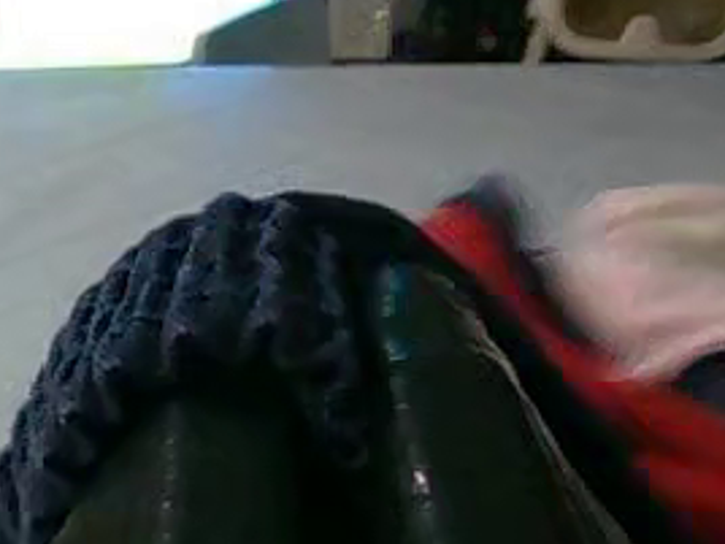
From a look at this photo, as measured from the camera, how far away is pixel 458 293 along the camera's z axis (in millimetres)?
83

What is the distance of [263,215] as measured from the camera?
0.09 metres

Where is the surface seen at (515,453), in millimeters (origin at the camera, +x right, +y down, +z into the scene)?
(9, 11, 67)

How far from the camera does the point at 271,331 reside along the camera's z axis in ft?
0.24

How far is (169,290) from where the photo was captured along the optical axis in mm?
79

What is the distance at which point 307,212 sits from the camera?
0.09 meters

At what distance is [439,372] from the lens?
0.07m

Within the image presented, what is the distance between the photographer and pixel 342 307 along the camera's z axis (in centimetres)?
7.7

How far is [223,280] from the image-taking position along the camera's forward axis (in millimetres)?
78

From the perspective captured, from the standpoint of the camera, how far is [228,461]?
0.214ft
